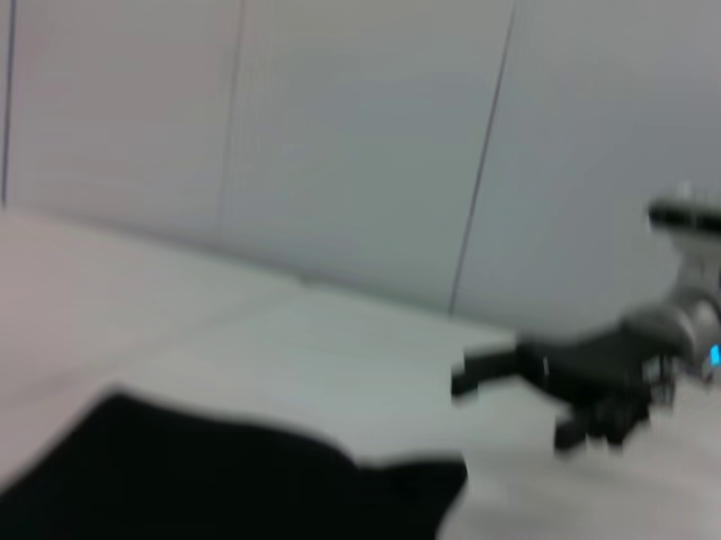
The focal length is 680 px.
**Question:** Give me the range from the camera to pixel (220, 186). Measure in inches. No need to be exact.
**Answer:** 37 in.

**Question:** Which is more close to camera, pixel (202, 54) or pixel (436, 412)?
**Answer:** Pixel (436, 412).

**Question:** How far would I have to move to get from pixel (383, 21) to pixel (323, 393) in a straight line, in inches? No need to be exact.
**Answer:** 19 in.

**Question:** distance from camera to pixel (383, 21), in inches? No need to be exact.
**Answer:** 32 in.

